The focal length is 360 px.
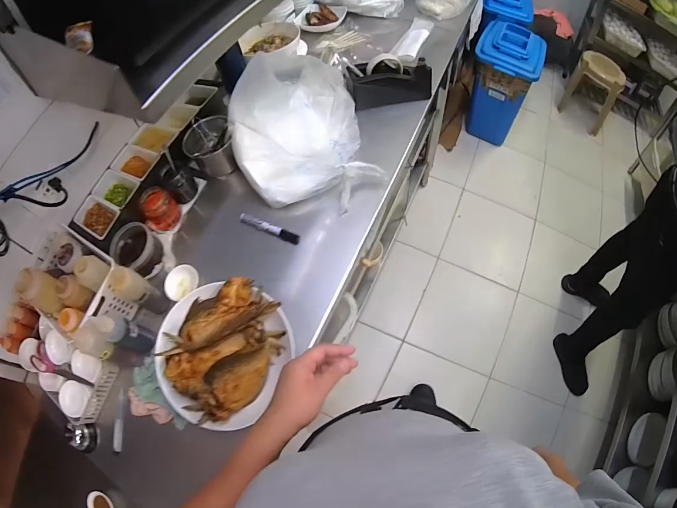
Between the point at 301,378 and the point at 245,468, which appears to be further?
the point at 301,378

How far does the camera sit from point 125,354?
64.1cm

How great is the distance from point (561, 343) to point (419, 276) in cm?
71.5

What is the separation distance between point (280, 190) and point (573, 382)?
1.43m

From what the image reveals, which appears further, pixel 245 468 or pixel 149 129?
pixel 149 129

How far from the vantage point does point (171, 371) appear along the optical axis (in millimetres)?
541

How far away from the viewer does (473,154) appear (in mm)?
1762

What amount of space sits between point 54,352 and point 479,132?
6.534 feet

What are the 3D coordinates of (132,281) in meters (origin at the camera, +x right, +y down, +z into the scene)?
(-0.351, 0.046, 0.544)

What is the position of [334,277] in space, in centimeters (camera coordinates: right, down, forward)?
(-0.8, 4.2, 65.5)

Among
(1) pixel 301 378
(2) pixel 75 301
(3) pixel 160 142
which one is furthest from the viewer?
(3) pixel 160 142

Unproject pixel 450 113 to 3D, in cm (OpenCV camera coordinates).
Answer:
(63.1, -78.7, 184.2)

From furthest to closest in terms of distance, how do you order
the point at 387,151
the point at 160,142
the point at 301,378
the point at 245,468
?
1. the point at 387,151
2. the point at 160,142
3. the point at 301,378
4. the point at 245,468

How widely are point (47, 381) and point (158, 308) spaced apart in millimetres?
320

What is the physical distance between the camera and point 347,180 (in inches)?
27.20

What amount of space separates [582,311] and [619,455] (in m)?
0.68

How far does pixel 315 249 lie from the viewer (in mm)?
676

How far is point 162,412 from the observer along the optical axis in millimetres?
539

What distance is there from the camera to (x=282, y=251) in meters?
0.68

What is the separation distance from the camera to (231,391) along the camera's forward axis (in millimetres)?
517

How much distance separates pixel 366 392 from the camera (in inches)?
53.03

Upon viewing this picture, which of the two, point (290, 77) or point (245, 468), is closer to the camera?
point (245, 468)

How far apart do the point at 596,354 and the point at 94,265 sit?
1.75 meters
